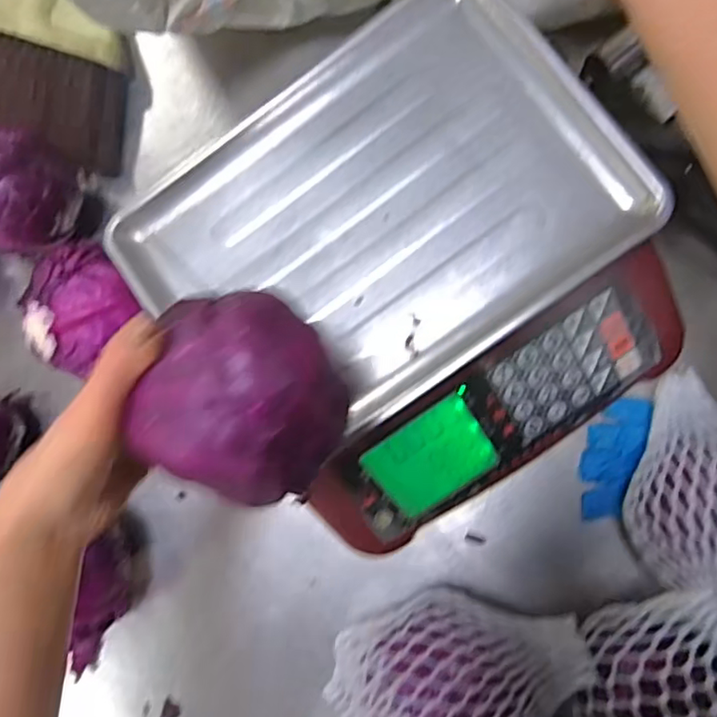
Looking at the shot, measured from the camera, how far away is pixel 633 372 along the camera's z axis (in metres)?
0.461

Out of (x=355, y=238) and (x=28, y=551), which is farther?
(x=355, y=238)

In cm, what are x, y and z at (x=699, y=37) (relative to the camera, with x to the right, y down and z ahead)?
(17.0, -15.9, 29.4)

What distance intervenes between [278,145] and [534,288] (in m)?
0.216

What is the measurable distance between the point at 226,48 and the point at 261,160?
0.712ft

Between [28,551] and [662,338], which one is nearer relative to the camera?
[28,551]

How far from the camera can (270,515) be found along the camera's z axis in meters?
0.529

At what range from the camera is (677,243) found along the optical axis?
0.509 meters

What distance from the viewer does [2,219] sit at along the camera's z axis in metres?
0.507

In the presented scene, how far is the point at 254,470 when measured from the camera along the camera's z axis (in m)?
0.272

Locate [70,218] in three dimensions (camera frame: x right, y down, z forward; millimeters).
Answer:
(-261, -127, 547)

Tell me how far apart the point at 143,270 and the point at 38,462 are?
7.46 inches

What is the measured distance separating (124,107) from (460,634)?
0.558m

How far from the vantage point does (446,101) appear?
42.7 centimetres

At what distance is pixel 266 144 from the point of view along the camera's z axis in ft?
1.470

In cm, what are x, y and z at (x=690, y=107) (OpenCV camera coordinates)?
(17.2, -12.9, 30.5)

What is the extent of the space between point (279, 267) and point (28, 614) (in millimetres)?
261

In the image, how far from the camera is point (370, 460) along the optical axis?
0.439m

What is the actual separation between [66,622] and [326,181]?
1.069 feet

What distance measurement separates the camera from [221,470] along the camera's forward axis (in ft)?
0.888

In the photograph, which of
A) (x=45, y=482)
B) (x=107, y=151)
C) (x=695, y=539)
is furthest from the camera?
(x=107, y=151)

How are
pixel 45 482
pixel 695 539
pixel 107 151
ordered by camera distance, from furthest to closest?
pixel 107 151 > pixel 695 539 > pixel 45 482

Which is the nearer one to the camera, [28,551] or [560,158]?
[28,551]
